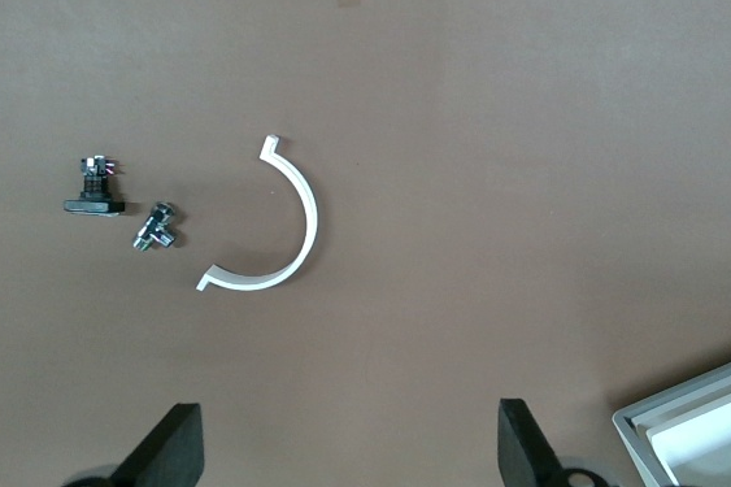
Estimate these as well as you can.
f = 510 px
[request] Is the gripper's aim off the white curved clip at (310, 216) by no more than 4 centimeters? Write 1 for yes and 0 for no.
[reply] 0
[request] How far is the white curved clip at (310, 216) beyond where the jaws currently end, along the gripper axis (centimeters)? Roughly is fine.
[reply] 38 centimeters
